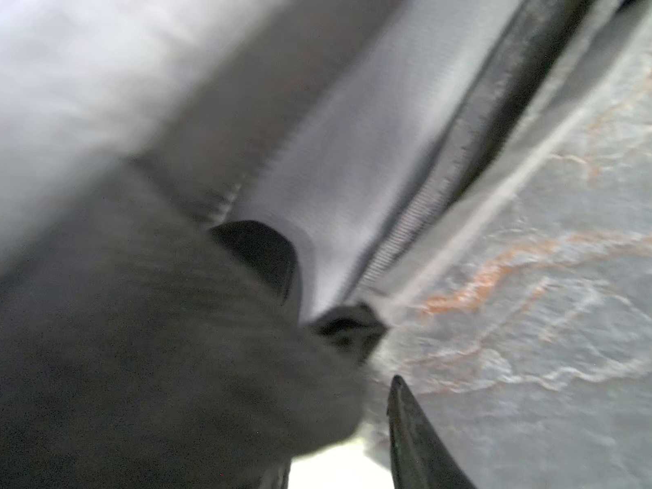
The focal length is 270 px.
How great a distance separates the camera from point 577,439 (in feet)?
0.272

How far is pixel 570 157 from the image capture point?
9.1 cm

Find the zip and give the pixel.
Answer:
[410, 237]

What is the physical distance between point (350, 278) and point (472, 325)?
47mm

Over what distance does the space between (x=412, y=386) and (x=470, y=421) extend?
0.069ft

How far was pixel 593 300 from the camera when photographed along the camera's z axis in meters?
0.085

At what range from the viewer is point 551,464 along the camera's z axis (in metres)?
0.085

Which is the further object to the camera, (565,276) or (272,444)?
(565,276)

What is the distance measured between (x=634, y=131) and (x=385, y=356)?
0.110 m

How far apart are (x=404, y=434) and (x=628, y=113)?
0.387ft

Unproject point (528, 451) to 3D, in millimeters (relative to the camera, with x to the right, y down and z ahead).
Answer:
(66, 63, 87)

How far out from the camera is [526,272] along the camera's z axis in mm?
93

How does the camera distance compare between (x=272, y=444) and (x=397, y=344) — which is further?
(x=397, y=344)

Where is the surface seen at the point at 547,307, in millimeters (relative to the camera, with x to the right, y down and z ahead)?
(75, 20, 89)

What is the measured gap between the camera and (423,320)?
0.341 ft

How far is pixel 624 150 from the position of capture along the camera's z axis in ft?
0.280

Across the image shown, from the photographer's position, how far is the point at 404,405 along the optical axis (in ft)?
0.255
